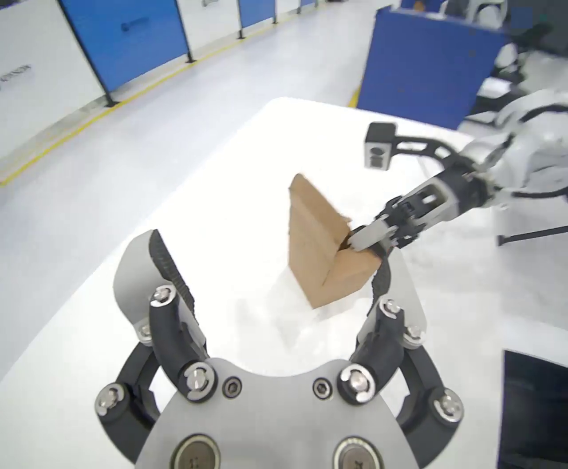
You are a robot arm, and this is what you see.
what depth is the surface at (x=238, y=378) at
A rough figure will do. Approx. 6 centimetres
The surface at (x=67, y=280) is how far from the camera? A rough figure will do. Approx. 111 centimetres
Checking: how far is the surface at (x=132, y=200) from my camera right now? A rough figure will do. Approx. 143 centimetres
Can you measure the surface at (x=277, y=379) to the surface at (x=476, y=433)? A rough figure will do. Approx. 32 centimetres
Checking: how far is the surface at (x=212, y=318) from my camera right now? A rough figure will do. Approx. 29 centimetres
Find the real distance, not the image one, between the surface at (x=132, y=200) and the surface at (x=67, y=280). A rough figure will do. Approx. 61 centimetres
